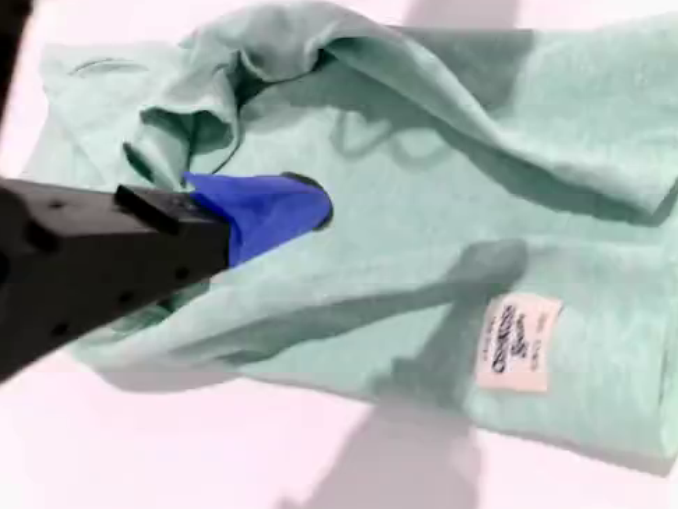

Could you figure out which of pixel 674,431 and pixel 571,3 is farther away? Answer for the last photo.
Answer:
pixel 571,3
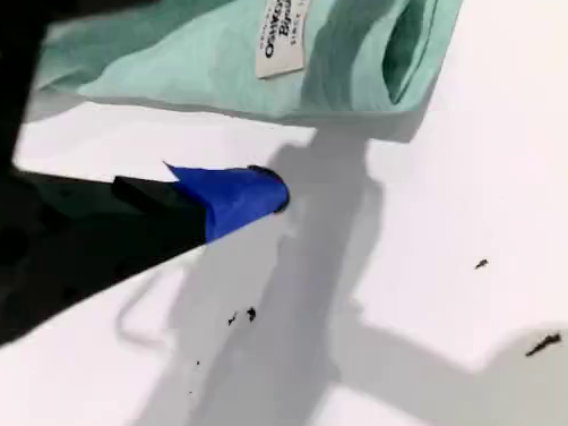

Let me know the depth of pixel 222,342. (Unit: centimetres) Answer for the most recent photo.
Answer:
15.4
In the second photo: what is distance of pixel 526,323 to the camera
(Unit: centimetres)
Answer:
10.5
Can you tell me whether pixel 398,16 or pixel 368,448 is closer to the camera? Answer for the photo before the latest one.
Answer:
pixel 368,448
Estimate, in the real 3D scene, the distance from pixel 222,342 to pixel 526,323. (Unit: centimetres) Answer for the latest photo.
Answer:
8.9
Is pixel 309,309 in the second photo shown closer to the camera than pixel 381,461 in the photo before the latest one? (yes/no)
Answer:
yes
